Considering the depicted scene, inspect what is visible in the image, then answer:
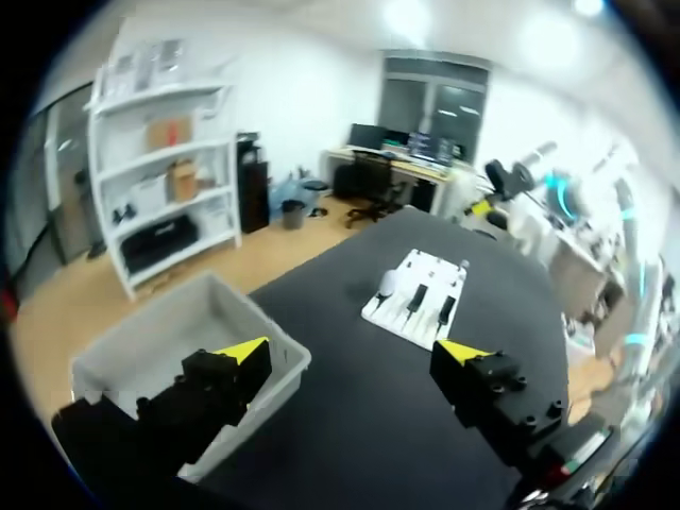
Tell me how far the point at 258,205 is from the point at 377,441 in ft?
7.365

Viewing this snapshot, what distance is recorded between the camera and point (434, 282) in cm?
48.3

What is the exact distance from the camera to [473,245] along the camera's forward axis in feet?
2.298

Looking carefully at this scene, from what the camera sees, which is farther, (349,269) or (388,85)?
(388,85)

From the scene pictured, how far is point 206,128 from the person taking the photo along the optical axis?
1.183m

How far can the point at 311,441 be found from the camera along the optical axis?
19.4cm

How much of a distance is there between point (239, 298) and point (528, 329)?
575mm

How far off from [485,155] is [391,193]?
146.4cm

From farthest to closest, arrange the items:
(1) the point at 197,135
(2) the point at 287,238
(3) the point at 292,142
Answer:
1. (3) the point at 292,142
2. (2) the point at 287,238
3. (1) the point at 197,135

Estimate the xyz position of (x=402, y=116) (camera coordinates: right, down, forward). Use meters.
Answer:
(0.774, -2.132, 2.768)

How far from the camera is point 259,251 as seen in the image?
186.4 centimetres

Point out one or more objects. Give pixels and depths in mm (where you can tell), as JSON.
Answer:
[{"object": "board", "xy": [415, 300], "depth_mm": 394}, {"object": "box", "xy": [139, 345]}]

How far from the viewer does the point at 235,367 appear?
0.229 ft

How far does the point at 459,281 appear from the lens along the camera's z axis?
0.497m

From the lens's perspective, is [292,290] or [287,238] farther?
[287,238]

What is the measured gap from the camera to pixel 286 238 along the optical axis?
6.890 ft

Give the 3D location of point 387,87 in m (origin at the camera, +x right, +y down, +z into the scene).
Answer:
(0.575, -2.661, 2.670)

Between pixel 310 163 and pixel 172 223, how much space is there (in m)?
1.838
